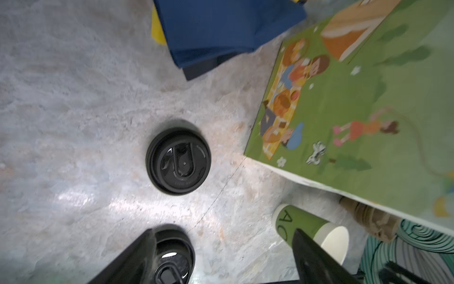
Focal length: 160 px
**Relative distance to fingertips: is the olive-green cup near column 290, row 218 or the black round plastic sip lid near column 178, row 156 closer?**
Given the olive-green cup near column 290, row 218 and the black round plastic sip lid near column 178, row 156, the closer one to the gripper is the black round plastic sip lid.

